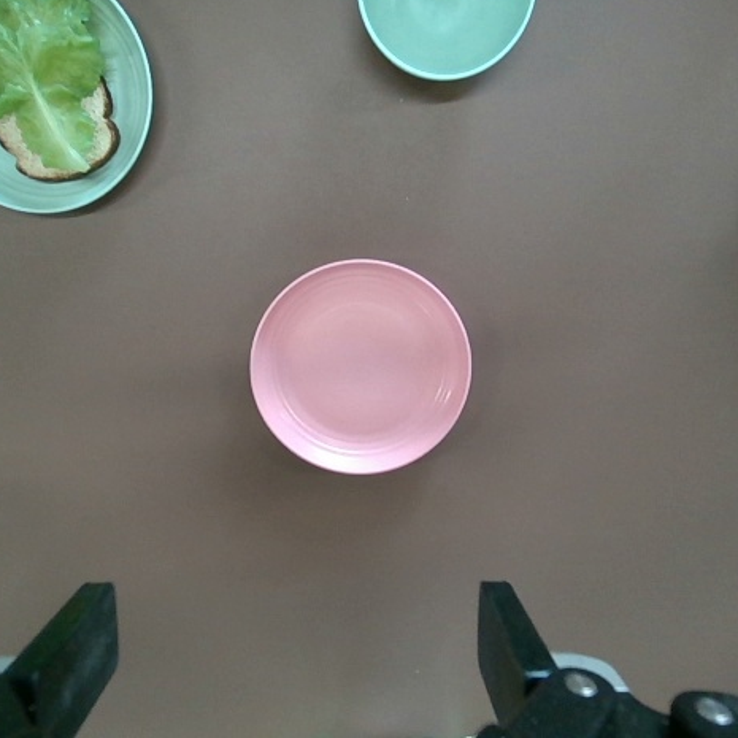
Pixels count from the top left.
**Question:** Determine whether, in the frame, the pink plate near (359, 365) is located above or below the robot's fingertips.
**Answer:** above

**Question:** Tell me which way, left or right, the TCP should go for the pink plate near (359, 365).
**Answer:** right

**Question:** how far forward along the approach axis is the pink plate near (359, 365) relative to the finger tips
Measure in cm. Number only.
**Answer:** 41.0

